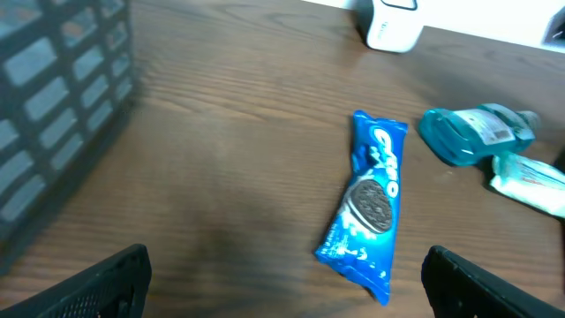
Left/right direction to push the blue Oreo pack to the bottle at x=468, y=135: right.
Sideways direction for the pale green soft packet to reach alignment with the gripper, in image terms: left.
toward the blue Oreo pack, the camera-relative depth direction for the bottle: closer
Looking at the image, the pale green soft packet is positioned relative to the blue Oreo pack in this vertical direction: up.
